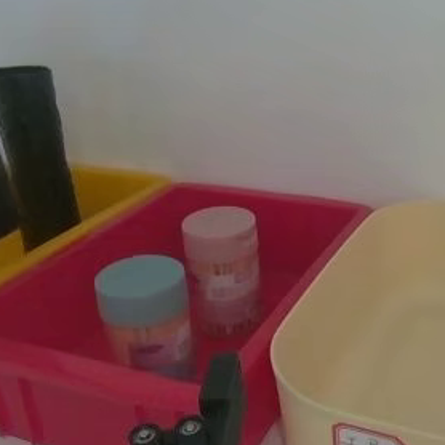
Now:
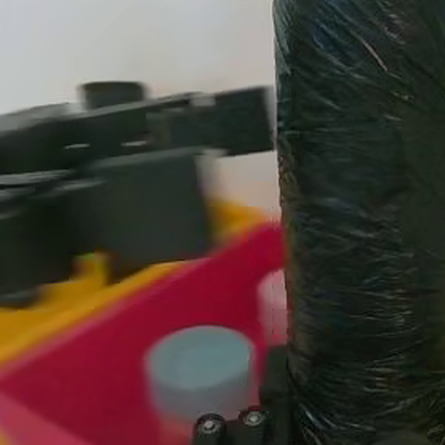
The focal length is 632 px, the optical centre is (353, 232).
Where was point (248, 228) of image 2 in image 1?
[162, 186]
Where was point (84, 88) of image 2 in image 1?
out of view
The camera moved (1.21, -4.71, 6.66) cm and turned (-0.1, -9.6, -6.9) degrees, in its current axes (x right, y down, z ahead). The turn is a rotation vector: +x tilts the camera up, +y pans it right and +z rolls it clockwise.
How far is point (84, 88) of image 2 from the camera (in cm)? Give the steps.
Same point in image 1: out of view, so can't triangulate
Estimated depth ~ 42.5 cm
